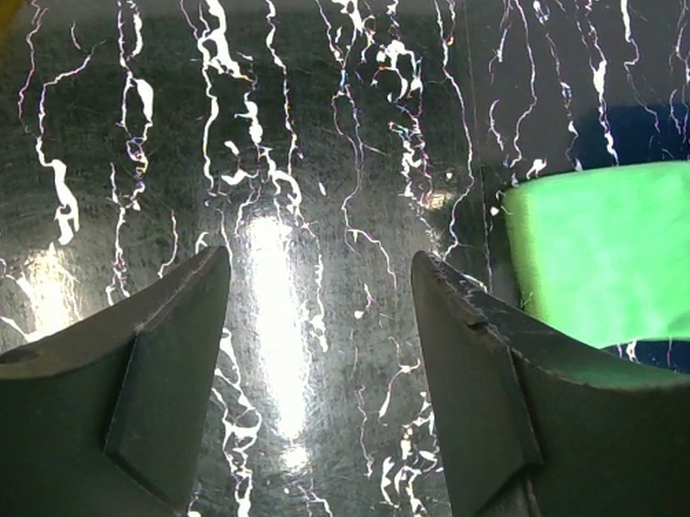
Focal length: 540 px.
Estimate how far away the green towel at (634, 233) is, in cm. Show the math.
Actual span ≈ 13.8 cm
Edges: (634, 165), (634, 338)
Span in pixels = 338 - 165 = 173 px
Distance from the camera = focal length * actual span / span in pixels = 540 * 13.8 / 173 = 43.1 cm
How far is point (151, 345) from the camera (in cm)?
8.9
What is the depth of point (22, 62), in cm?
32.6
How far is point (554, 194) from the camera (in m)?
0.418
